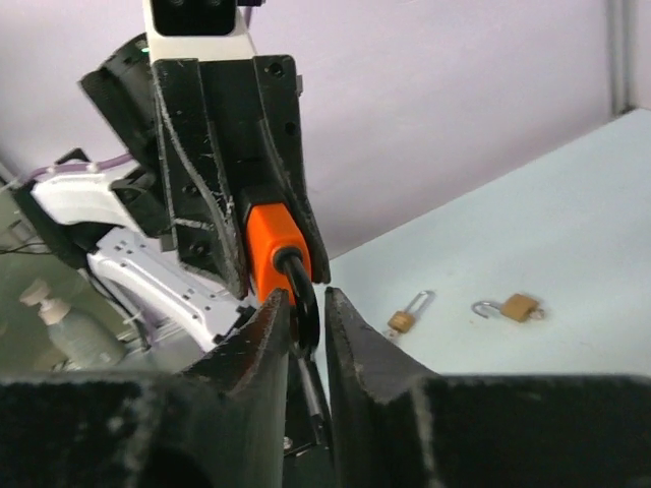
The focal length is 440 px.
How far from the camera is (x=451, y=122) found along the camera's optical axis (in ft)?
2.649

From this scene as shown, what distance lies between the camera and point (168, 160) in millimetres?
208

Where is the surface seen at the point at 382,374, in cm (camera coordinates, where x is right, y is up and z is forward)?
(1.0, -2.3, 7.6)

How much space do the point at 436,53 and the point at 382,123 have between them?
0.142 m

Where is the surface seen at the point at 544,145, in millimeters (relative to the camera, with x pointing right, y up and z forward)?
(432, 194, 877)

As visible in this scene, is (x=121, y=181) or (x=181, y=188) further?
(x=121, y=181)

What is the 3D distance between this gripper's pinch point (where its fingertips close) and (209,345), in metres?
0.403

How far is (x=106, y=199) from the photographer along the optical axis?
399mm

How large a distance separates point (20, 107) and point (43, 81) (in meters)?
0.054

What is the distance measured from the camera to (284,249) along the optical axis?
14.6 cm

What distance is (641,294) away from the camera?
1.718ft

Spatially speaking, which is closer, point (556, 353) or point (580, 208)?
point (556, 353)

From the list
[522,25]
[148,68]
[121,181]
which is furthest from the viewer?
[522,25]

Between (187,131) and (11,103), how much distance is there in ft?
2.030

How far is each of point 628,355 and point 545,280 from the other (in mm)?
139

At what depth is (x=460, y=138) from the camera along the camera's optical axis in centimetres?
82.9

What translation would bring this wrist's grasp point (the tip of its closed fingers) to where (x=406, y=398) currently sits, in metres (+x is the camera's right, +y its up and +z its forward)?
(0.014, 0.004, -0.109)

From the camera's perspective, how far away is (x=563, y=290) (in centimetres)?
57.0

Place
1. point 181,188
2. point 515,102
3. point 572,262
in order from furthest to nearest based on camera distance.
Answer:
point 515,102
point 572,262
point 181,188

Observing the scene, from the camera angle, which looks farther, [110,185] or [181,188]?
[110,185]

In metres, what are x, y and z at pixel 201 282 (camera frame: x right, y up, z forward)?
(-0.154, -0.047, 0.538)

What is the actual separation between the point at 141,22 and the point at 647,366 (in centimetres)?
75.6

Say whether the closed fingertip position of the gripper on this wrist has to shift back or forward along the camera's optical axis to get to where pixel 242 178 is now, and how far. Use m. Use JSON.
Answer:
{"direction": "forward", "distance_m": 0.064}

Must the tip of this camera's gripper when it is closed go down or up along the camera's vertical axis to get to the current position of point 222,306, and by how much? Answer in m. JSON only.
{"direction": "down", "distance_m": 0.059}

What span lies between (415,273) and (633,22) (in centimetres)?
57.0

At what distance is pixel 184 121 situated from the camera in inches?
7.65

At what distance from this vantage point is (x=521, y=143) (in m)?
0.864
